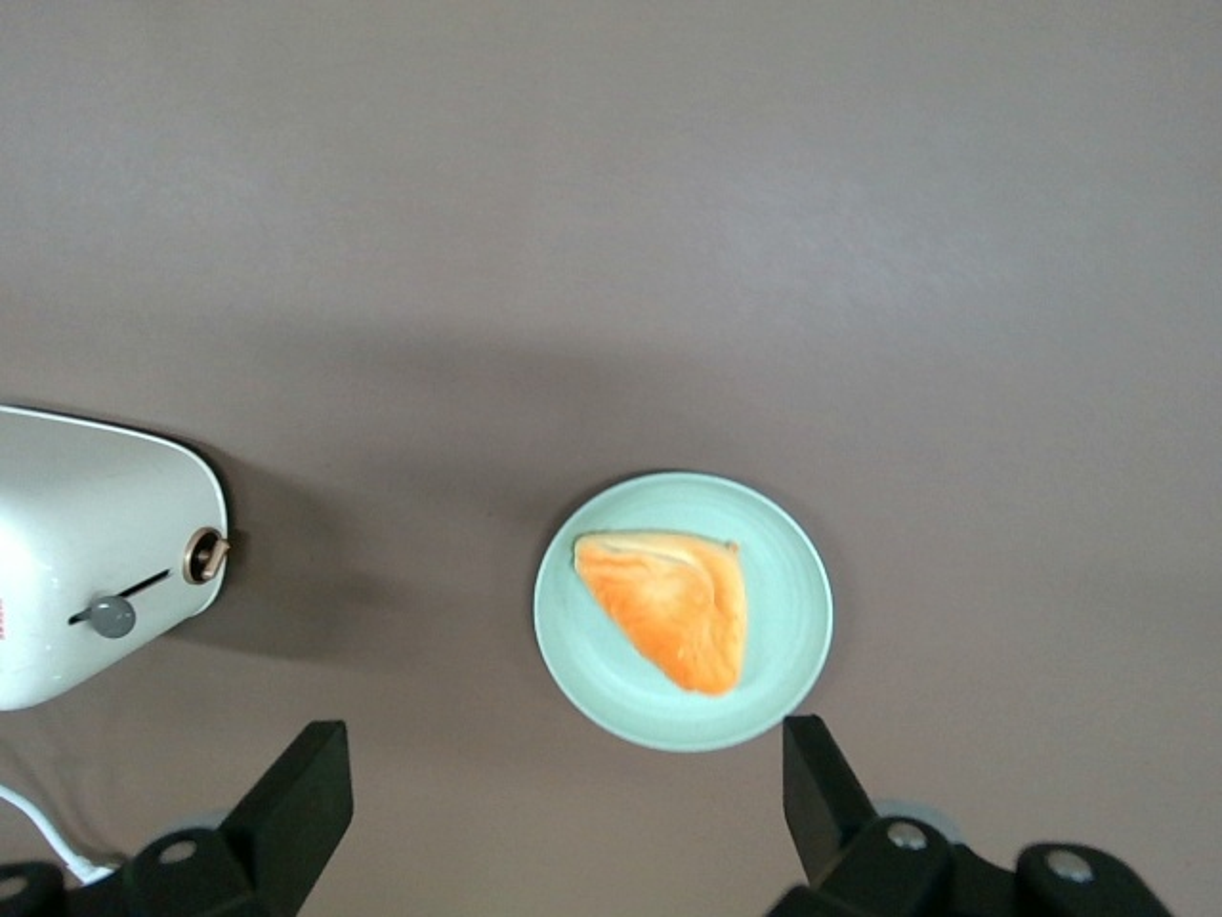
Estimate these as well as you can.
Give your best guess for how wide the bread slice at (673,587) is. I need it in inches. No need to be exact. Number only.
4
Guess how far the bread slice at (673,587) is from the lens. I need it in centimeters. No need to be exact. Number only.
47
